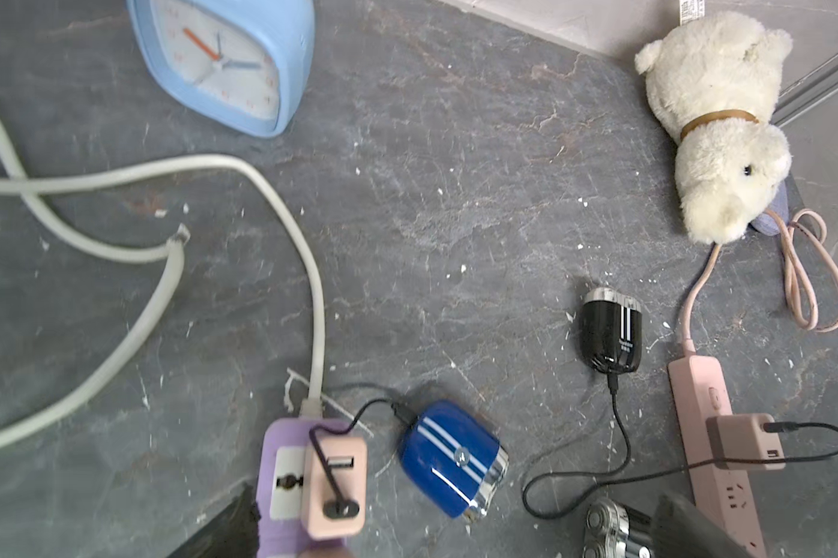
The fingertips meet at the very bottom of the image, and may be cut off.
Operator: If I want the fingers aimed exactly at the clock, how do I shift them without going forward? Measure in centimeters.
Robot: left: 14.3; up: 10.8
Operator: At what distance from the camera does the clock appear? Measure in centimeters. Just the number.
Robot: 24.6
